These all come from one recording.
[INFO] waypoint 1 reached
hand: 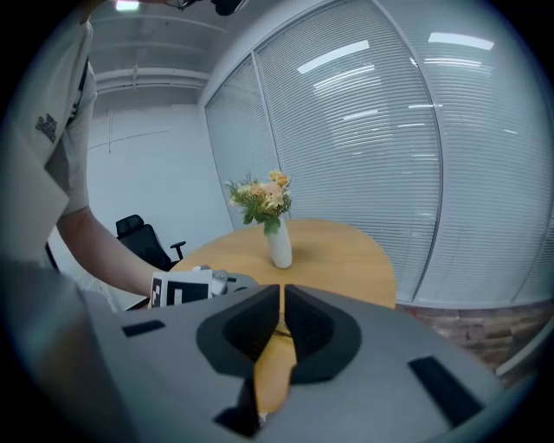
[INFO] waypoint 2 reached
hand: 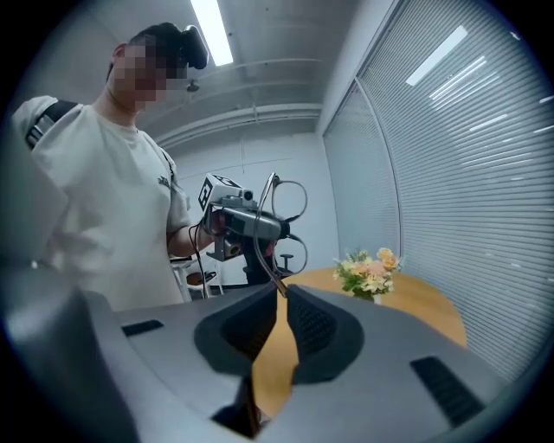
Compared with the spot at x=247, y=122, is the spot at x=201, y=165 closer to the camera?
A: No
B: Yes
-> A: No
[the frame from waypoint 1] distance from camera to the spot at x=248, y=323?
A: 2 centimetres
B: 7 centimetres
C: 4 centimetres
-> B: 7 centimetres
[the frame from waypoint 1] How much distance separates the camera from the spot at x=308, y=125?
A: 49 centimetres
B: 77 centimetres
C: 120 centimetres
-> B: 77 centimetres
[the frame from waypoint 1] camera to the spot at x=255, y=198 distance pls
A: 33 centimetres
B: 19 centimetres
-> A: 33 centimetres
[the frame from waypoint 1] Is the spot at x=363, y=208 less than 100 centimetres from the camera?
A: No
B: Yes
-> B: Yes
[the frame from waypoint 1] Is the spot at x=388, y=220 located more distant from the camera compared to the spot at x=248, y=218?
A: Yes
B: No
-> A: Yes
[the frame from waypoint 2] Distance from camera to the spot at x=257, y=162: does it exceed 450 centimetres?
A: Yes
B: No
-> B: No
